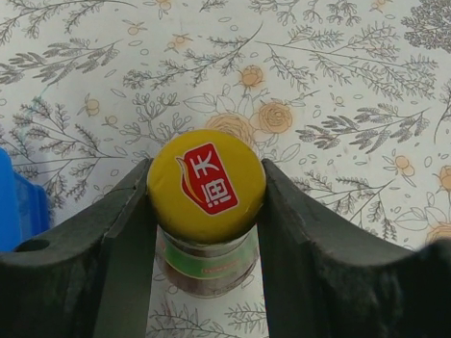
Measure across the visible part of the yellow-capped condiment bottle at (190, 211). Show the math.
True size ≈ 2.7 cm
Edge pixels: (155, 208), (254, 218)
Size in the image = √((254 − 155)² + (218 − 208)²) = 100 px
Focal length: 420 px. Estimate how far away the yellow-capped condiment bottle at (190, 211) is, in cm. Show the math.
Depth = focal length × true size ÷ size in the image = 420 × 2.7 ÷ 100 = 11.3 cm
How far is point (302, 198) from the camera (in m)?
0.104
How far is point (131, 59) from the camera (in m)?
0.341
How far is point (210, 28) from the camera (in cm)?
35.7
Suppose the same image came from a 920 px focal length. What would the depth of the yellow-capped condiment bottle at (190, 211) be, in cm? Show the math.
Depth = focal length × true size ÷ size in the image = 920 × 2.7 ÷ 100 = 24.8 cm
